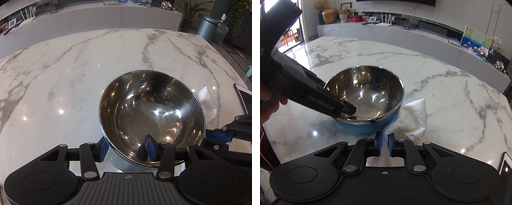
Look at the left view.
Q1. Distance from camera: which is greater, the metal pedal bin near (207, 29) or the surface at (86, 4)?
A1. the metal pedal bin near (207, 29)

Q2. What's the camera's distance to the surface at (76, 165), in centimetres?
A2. ~15.8 centimetres

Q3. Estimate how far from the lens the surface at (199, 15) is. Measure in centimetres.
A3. ~134.9 centimetres

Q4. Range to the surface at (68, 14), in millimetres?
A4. ~942 millimetres

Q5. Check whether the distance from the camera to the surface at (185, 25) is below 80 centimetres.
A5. no

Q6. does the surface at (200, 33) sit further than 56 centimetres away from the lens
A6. yes

